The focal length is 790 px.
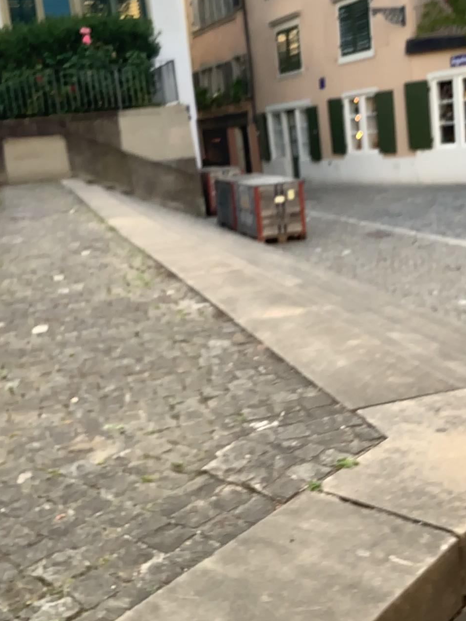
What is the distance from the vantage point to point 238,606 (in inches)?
51.6

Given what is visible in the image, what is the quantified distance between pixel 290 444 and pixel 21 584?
0.68 m

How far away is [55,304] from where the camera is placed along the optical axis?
3509 millimetres

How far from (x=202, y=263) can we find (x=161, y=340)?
49.0 inches

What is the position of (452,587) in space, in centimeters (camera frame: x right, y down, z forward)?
(39, 49, 143)

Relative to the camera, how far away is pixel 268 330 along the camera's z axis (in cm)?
279

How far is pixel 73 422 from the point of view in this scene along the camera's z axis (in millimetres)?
2171

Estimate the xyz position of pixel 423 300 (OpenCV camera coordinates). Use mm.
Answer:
(1093, -55, 4527)

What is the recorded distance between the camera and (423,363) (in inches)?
91.0

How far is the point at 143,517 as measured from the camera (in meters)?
1.64

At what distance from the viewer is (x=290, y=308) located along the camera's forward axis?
3.05 meters

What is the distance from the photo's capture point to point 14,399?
2.38 m

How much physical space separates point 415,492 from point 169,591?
1.71ft

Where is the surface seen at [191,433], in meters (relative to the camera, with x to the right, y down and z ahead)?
(-0.10, 0.31, 2.02)

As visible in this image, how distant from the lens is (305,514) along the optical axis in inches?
61.2
